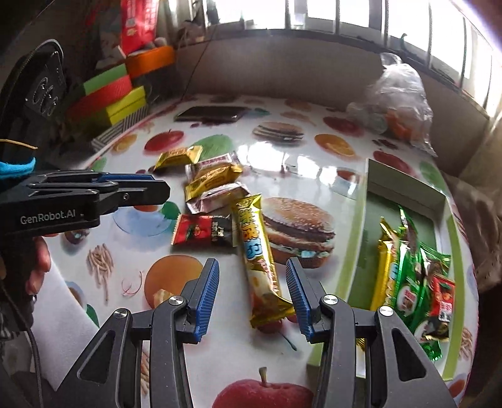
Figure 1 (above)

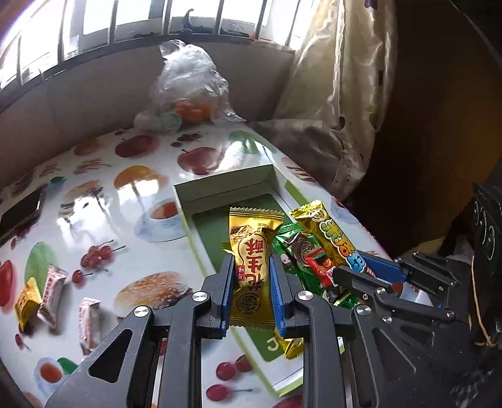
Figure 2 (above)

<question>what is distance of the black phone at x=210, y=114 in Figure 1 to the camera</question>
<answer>Measured from the camera, the black phone at x=210, y=114 in Figure 1 is 39.2 centimeters away.</answer>
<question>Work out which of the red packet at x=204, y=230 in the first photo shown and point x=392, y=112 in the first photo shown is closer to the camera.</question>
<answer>In the depth comparison of the red packet at x=204, y=230 in the first photo shown and point x=392, y=112 in the first photo shown, the closer one is the red packet at x=204, y=230 in the first photo shown.</answer>
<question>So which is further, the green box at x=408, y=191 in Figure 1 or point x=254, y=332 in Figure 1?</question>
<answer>Of the green box at x=408, y=191 in Figure 1 and point x=254, y=332 in Figure 1, the one farther from the camera is the green box at x=408, y=191 in Figure 1.</answer>
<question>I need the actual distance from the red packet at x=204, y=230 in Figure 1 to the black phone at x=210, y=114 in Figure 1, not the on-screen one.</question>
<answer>Straight-line distance, the red packet at x=204, y=230 in Figure 1 to the black phone at x=210, y=114 in Figure 1: 32.4 centimeters.</answer>
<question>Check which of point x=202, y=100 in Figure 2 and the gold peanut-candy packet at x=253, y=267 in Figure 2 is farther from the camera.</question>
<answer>Measured from the camera, the farther of point x=202, y=100 in Figure 2 and the gold peanut-candy packet at x=253, y=267 in Figure 2 is point x=202, y=100 in Figure 2.</answer>
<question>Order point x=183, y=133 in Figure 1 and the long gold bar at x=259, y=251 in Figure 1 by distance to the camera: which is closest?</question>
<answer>Between point x=183, y=133 in Figure 1 and the long gold bar at x=259, y=251 in Figure 1, the one more in the foreground is the long gold bar at x=259, y=251 in Figure 1.</answer>
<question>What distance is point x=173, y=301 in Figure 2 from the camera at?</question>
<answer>Point x=173, y=301 in Figure 2 appears at a camera distance of 16.6 centimeters.</answer>
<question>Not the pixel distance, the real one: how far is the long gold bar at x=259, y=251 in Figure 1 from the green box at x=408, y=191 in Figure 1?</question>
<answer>Straight-line distance, the long gold bar at x=259, y=251 in Figure 1 to the green box at x=408, y=191 in Figure 1: 23.2 centimeters.</answer>
